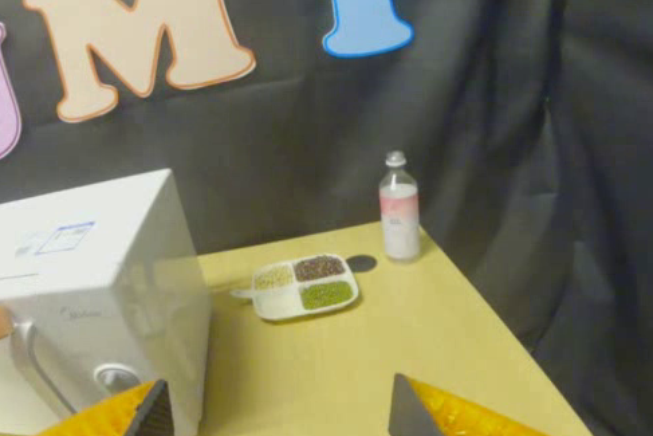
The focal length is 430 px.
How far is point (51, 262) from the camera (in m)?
0.339
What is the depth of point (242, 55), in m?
0.667
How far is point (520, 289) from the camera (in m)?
0.843
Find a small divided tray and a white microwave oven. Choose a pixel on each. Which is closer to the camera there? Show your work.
Small divided tray: pixel (302, 285), depth ~ 64.5 cm
White microwave oven: pixel (58, 306), depth ~ 30.3 cm
Comparison: 30.3 < 64.5
Closer to the camera: white microwave oven
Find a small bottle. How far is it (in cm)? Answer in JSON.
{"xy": [398, 207], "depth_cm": 62.1}
